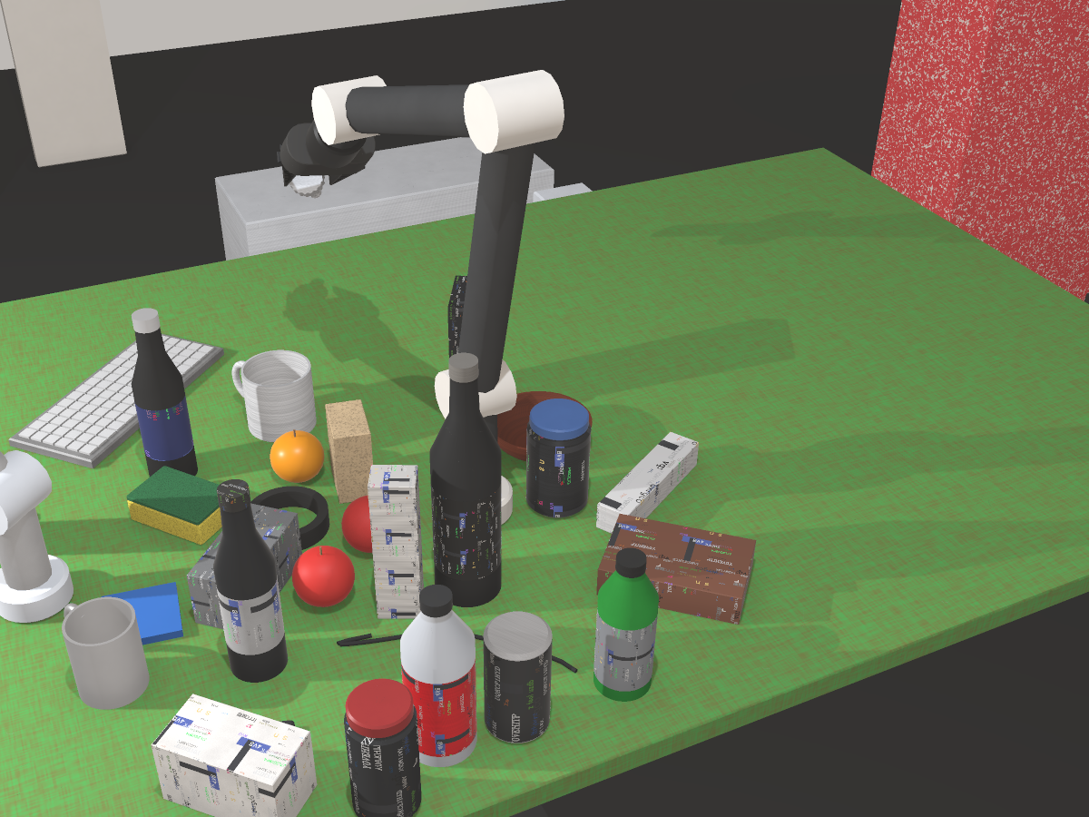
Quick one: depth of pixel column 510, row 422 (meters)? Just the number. 1.68
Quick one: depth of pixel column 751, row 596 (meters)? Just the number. 1.42
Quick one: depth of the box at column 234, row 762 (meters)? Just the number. 1.12
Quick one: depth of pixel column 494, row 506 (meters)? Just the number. 1.34
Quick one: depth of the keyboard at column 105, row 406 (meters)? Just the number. 1.69
